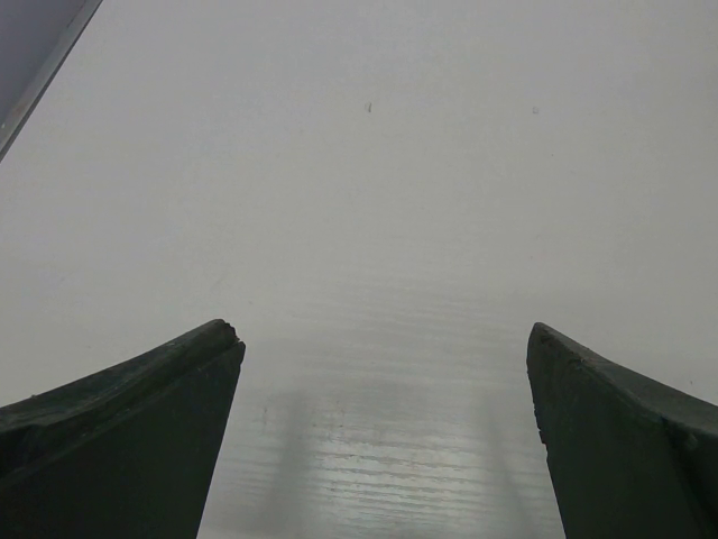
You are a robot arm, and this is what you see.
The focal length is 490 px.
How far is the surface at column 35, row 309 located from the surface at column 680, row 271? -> around 28.8 cm
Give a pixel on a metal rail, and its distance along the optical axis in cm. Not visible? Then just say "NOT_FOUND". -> column 2, row 135, 29.6 cm
